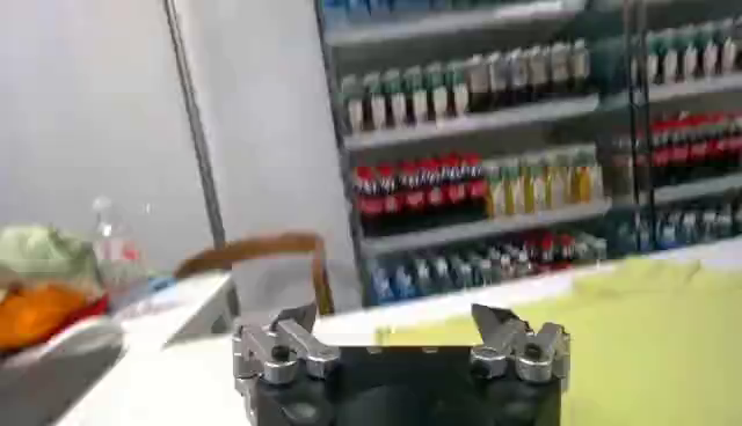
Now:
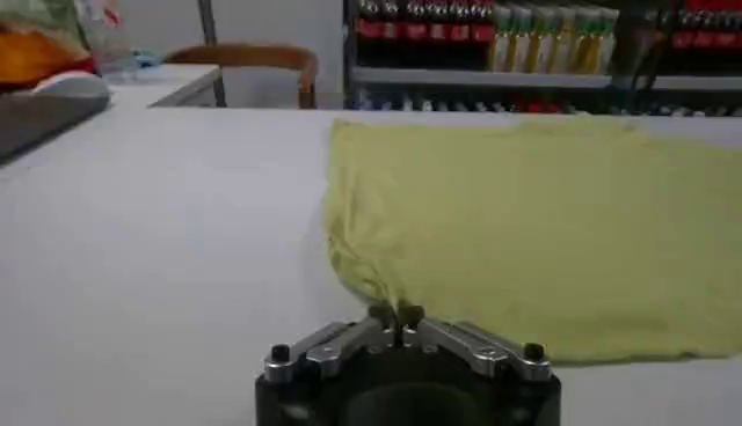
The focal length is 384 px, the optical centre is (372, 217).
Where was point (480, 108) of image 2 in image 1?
[493, 252]
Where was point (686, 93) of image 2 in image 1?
[689, 199]
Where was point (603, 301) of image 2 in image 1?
out of view
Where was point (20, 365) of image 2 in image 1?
out of view
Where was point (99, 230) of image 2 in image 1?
out of view
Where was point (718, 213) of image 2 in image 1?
out of view
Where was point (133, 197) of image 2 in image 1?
out of view
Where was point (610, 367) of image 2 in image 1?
out of view
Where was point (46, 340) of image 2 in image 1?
out of view
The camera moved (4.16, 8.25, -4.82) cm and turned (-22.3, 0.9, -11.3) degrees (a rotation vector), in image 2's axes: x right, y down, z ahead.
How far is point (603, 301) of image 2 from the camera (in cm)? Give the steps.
In image 1: out of view, so can't triangulate
Depth by eye ≈ 25.2 cm
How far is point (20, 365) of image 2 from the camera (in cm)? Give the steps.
In image 1: out of view, so can't triangulate
Depth by eye ≈ 20.2 cm
